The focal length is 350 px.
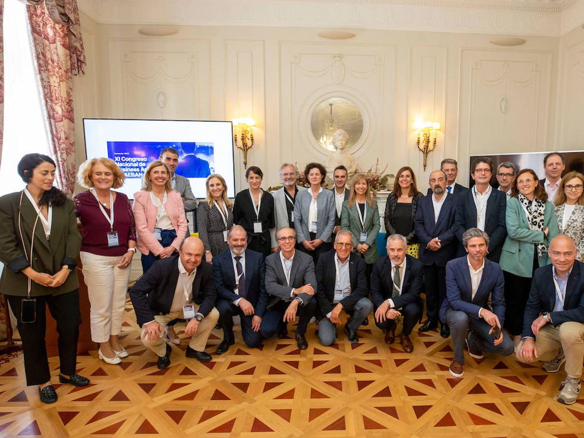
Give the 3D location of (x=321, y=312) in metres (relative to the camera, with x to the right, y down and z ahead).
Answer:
(0.29, 0.89, 3.39)

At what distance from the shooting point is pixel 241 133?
5.90 m

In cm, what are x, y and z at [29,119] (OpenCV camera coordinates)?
(-295, -112, 398)

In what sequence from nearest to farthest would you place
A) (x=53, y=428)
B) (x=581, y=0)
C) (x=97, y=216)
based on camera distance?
1. (x=53, y=428)
2. (x=97, y=216)
3. (x=581, y=0)

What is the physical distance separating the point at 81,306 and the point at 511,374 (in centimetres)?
363

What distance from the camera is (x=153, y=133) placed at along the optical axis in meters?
5.31

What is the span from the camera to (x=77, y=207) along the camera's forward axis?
8.97 feet

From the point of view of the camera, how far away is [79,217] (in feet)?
9.01

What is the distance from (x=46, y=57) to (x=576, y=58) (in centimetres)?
791

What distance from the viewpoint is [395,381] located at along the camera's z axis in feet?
8.88

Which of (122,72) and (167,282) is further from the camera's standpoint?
(122,72)

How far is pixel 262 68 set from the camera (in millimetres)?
5885

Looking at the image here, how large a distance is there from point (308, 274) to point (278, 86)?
3824mm

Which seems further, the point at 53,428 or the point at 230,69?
the point at 230,69

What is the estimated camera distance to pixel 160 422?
2259 mm

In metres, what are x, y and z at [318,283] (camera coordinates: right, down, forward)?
(0.25, 0.61, 3.35)

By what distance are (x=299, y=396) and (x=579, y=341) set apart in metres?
1.96

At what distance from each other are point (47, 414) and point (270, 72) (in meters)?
5.33

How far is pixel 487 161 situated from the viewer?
324 cm

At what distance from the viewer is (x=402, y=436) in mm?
2113

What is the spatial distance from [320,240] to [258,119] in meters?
3.01

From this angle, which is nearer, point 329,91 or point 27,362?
point 27,362

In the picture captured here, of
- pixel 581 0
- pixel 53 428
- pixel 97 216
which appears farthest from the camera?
pixel 581 0
